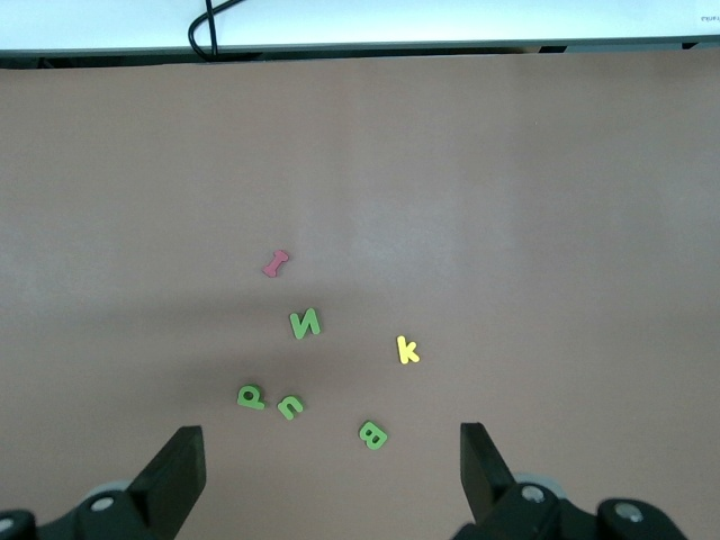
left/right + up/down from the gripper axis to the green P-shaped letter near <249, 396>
The gripper should go 0.119 m left and 0.127 m down.

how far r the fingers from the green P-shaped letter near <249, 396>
0.378 m, roughly.

